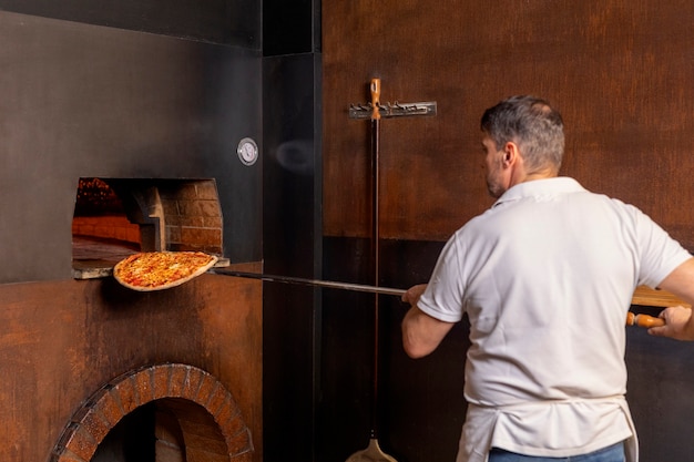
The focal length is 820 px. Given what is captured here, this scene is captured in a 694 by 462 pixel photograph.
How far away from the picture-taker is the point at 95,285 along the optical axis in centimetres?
326

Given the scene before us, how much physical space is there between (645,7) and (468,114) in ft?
2.59

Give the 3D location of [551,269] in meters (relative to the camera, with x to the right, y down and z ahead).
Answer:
(0.47, 0.09, 1.91)

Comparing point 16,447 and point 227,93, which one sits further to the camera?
point 227,93

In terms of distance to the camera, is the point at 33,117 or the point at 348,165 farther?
the point at 348,165

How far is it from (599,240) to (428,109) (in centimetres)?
168

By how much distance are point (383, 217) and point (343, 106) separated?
55 cm

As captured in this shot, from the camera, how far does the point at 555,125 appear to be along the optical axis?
204 cm

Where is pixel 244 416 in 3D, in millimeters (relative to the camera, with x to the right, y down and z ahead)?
(-488, 882, 3924)

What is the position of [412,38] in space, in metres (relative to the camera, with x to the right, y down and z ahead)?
(0.28, -0.83, 3.53)

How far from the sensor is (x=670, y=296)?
266 centimetres

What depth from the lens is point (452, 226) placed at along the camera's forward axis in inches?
136

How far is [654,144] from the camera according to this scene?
2943 millimetres

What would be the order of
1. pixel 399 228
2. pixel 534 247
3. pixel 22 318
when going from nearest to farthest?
1. pixel 534 247
2. pixel 22 318
3. pixel 399 228

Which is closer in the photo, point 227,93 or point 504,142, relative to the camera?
point 504,142

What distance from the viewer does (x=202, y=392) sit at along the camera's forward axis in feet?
12.0

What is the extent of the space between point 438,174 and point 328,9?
95 centimetres

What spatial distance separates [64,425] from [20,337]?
1.38 feet

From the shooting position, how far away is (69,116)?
312 centimetres

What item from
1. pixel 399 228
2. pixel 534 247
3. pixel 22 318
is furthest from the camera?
pixel 399 228

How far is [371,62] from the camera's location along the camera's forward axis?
367cm

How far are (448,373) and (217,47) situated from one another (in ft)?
5.77

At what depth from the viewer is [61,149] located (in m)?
3.10
